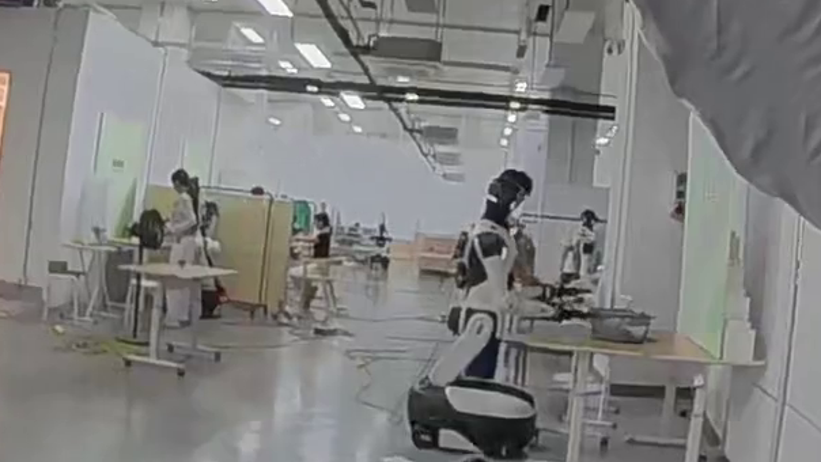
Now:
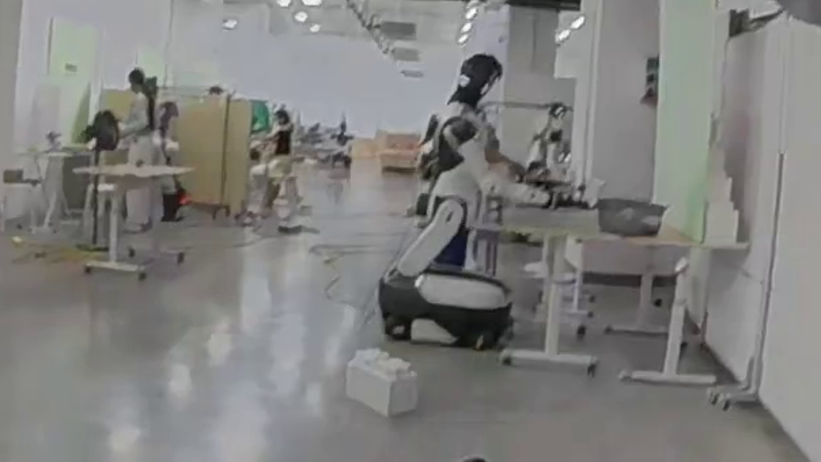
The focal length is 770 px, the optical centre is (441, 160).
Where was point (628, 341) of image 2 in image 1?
[649, 453]
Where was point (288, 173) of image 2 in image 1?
[326, 275]
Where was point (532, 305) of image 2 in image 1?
[557, 415]
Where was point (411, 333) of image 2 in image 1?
[437, 441]
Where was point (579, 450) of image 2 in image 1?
out of view
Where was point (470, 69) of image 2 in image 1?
[500, 186]
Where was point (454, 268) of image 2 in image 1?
[483, 379]
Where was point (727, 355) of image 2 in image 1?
out of view
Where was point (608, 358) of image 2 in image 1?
out of view
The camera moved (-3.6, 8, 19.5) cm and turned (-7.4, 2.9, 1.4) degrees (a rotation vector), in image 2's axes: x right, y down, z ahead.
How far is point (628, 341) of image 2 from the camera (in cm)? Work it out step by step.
In image 1: (649, 453)
Lens distortion: too large to triangulate
Depth by eye ≈ 427.8 cm
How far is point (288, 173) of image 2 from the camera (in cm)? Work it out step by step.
In image 1: (326, 275)
Lens distortion: small
Without the rotation = (326, 275) rotated by (7.4, -2.9, -1.4) degrees = (289, 178)
Parallax in y = 178 − 173 = 5 px, too small to triangulate
Depth by eye ≈ 710.1 cm
